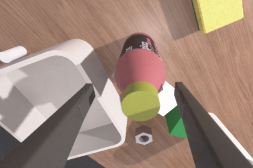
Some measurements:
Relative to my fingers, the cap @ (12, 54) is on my left.
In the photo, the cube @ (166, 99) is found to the right of the gripper.
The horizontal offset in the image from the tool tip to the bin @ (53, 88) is 7 inches to the left.
